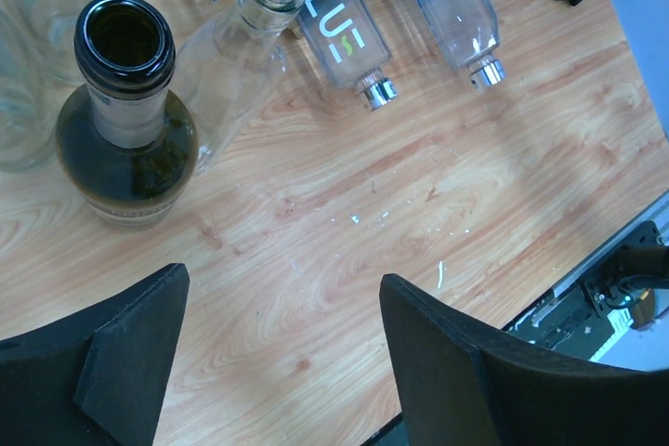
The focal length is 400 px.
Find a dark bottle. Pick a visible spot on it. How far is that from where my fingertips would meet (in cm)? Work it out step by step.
Where the fingertips would meet: at (282, 277), depth ~ 14.9 cm
Dark bottle: at (124, 130), depth ~ 15.6 cm
Forward = object depth - fingertip depth = 15.6 - 14.9 = 0.7 cm
Right of the fingertips ~ -6.1 cm
Down from the fingertips ~ -5.6 cm
Distance = sqrt(forward**2 + right**2 + down**2) = sqrt(0.7**2 + (-6.1)**2 + (-5.6)**2) = 8.3 cm
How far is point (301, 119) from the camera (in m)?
0.45
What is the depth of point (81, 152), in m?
0.19
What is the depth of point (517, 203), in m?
0.56
